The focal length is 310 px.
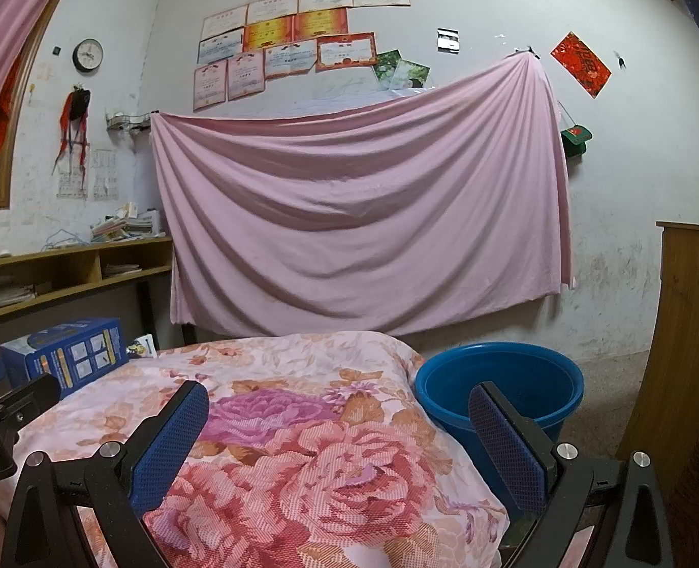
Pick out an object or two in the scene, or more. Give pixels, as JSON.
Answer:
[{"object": "wooden cabinet", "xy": [694, 340]}, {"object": "box", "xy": [66, 353]}, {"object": "blue plastic bucket", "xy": [501, 386]}]

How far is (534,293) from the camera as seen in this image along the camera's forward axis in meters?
1.152

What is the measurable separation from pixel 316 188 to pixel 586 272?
4.298ft

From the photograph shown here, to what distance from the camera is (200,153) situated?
1223 mm

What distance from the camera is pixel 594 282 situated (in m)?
1.177

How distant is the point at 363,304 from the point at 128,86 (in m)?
1.765

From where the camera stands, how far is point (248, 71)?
121.2 cm

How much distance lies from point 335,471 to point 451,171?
1214 millimetres

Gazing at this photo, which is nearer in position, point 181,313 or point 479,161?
point 479,161

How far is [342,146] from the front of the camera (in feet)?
3.885

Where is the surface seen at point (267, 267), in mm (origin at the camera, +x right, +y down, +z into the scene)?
(-333, -69, 1251)

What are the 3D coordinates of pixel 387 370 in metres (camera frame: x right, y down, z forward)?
(0.049, 0.109, 0.382)

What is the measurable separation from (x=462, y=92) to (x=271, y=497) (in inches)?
56.84

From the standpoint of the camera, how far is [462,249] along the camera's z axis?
117.7 cm

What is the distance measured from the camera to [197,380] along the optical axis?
13.57 inches

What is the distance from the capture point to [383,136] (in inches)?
45.92

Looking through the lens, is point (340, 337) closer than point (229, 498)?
No

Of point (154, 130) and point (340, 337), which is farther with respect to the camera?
point (154, 130)
